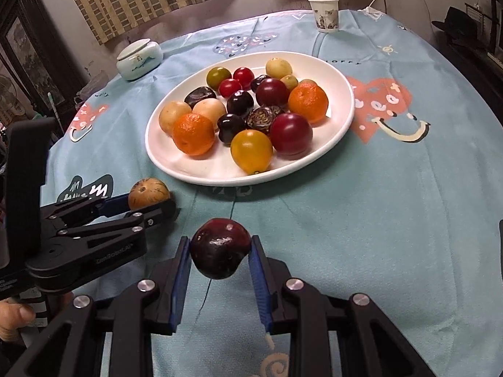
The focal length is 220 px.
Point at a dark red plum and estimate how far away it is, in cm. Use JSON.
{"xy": [220, 247], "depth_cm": 10.8}
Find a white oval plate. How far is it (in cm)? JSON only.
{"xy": [342, 94], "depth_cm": 21.1}
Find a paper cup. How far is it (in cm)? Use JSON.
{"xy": [324, 15], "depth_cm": 35.0}
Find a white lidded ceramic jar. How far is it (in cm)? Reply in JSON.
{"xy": [140, 59], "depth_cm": 49.1}
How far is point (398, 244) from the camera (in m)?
0.13
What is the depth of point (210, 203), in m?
0.22
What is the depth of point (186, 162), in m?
0.25
